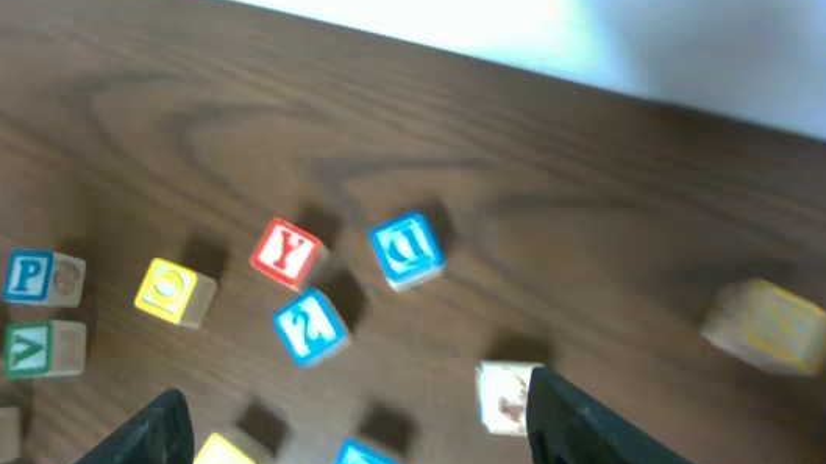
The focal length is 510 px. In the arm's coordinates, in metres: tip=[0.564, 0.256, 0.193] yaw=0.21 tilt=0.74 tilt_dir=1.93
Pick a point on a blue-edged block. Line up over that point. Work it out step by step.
Blue-edged block: at (405, 246)
Going straight down, the gripper lands at: (392, 405)
Offset right in the picture ≈ 0.010 m
Offset up in the picture ≈ 0.081 m
Picture right, in the arm's axes = (cos(yaw), sin(yaw)) = (cos(0.21), sin(0.21)) = (0.978, 0.208)
Picture up, in the arm's axes = (-sin(yaw), cos(yaw)) = (-0.208, 0.978)
Move = offset right × picture right + offset up × picture up = 0.010 × (0.978, 0.208) + 0.081 × (-0.208, 0.978) = (-0.007, 0.081) m
Goal = tip + move = (0.564, 0.256) + (-0.007, 0.081) = (0.557, 0.337) m
Distance to move = √((-0.007)² + 0.081²) = 0.081 m
Lined up already (within 0.02 m)? 0.081 ≥ 0.02, so no
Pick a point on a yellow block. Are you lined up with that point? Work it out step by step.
Yellow block: at (169, 280)
Going straight down, the gripper lands at: (392, 405)
Offset right in the picture ≈ -0.120 m
Offset up in the picture ≈ 0.065 m
Picture right, in the arm's axes = (cos(yaw), sin(yaw)) = (cos(0.21), sin(0.21)) = (0.978, 0.208)
Picture up, in the arm's axes = (-sin(yaw), cos(yaw)) = (-0.208, 0.978)
Move = offset right × picture right + offset up × picture up = -0.120 × (0.978, 0.208) + 0.065 × (-0.208, 0.978) = (-0.131, 0.039) m
Goal = tip + move = (0.564, 0.256) + (-0.131, 0.039) = (0.433, 0.295) m
Distance to move = √((-0.131)² + 0.039²) = 0.137 m
Lined up (within 0.02 m)? 0.137 ≥ 0.02, so no
